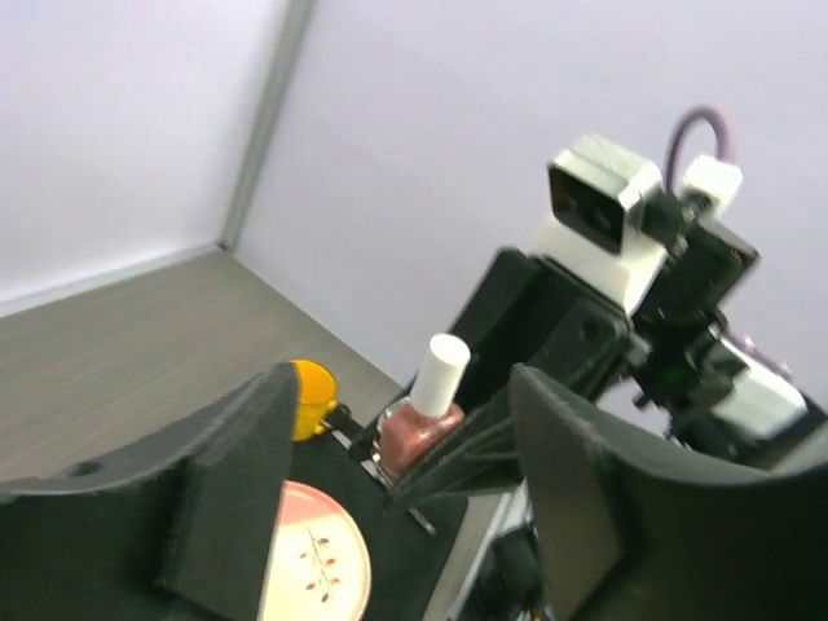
Rebuilding this photo as paper cutout layers, should the small yellow cup at pixel (317, 382) be placed in front of the white cap at pixel (435, 387)? Format: JSON
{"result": "no"}
Lowering the maximum range of a depth filter until one of the white cap at pixel (435, 387) or the small yellow cup at pixel (317, 382) is dropped, which goes first? Format: JSON
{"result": "the small yellow cup"}
